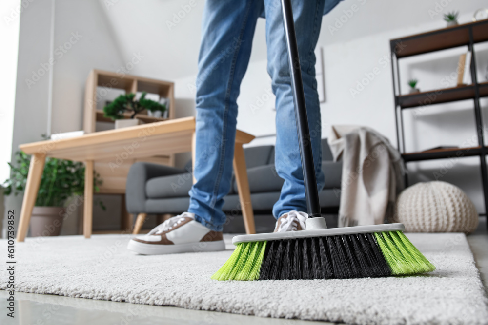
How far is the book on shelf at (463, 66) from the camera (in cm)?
226.0
